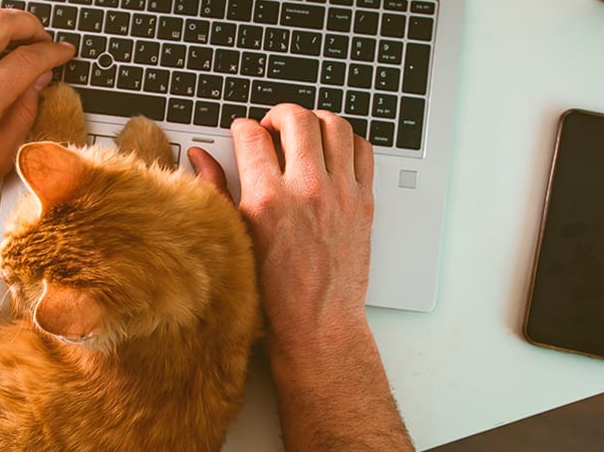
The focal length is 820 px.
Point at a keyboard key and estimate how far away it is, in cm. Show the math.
Pixel: (121, 103)
Opposite edges: (79, 98), (165, 108)
Apparent size = sqrt((165 - 79)^2 + (108 - 98)^2) = 87 px
True size ≈ 5.6 cm
Depth = focal length * true size / apparent size = 820 * 5.6 / 87 = 52.8 cm
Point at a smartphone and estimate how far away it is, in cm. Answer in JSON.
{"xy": [598, 237], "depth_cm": 52.2}
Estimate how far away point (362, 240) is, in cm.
52.2
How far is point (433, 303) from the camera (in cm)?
52.5
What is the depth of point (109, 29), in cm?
54.8
